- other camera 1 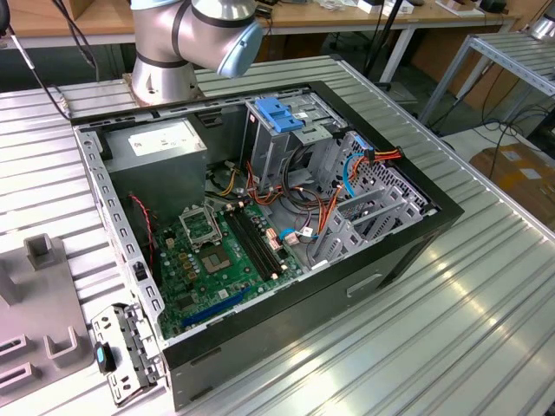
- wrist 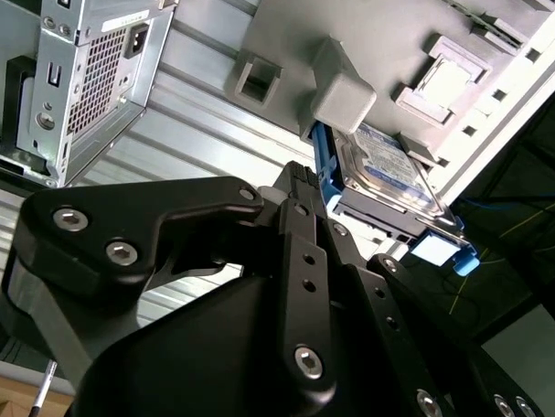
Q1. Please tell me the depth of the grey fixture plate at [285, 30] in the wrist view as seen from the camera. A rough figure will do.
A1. Maybe 31 centimetres.

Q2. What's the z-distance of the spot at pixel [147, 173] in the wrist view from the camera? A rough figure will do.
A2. Close to 40 centimetres.

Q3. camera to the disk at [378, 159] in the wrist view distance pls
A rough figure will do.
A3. It's about 28 centimetres away.

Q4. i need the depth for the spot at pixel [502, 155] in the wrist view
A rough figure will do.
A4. The camera is 122 centimetres from the spot at pixel [502, 155] in the wrist view.

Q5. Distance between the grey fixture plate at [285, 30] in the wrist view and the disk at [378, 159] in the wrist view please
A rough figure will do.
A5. 14 centimetres

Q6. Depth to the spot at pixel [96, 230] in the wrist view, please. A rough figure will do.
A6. Close to 7 centimetres.

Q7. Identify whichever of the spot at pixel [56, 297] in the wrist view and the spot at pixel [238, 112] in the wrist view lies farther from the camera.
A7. The spot at pixel [238, 112] in the wrist view is farther.

